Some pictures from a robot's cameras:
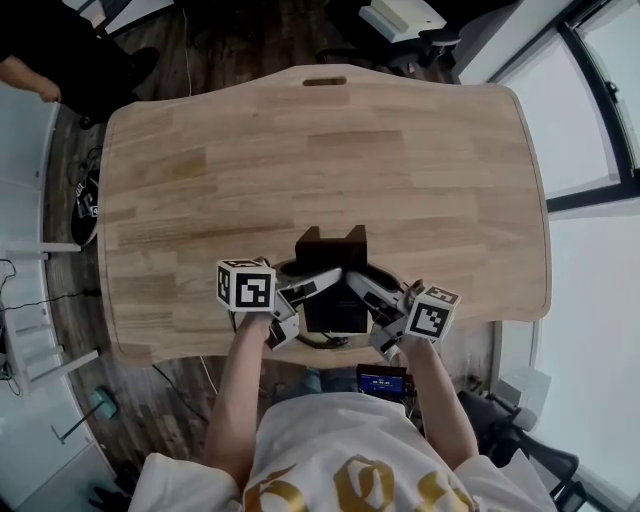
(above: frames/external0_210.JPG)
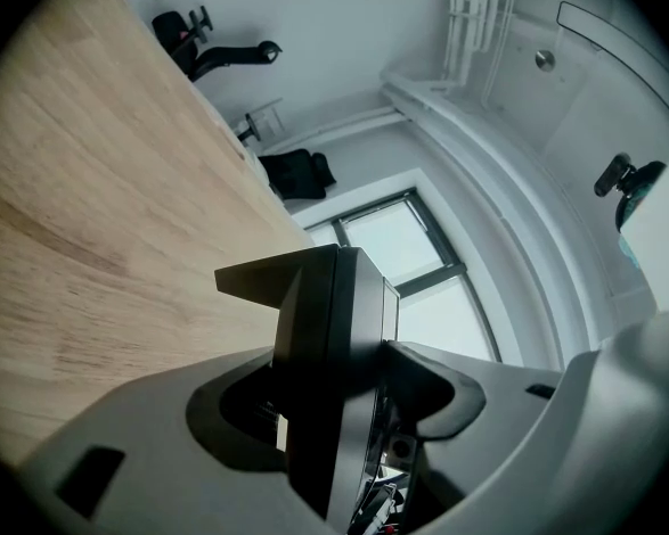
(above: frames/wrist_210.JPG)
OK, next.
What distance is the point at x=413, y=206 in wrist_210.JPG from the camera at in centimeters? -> Roughly 157.6 cm.
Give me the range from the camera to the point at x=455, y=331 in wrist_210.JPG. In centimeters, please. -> 124.8 cm or so.
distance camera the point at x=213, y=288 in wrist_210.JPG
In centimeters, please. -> It's 17.8 cm away.
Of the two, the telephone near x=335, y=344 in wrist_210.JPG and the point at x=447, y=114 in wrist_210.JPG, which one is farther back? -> That would be the point at x=447, y=114 in wrist_210.JPG.
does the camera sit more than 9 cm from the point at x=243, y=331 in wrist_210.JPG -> Yes.
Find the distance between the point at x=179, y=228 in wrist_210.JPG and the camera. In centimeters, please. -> Close to 15.0 cm.
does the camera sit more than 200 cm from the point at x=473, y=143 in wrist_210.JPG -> No.
